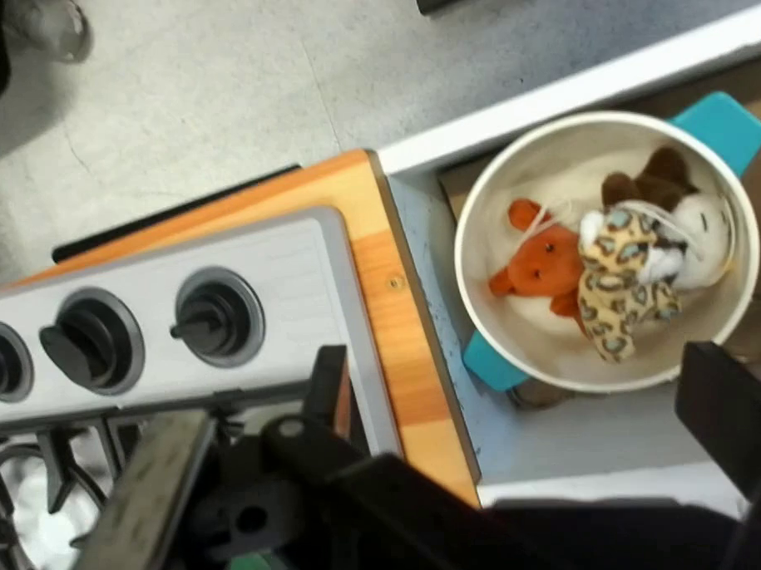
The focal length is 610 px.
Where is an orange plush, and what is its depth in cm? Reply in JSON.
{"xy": [541, 272], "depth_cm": 29.8}
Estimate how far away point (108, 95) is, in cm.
100.7
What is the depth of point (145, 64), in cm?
97.1
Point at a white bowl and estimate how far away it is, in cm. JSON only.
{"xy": [552, 167], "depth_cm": 30.8}
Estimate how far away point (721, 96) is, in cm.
24.0
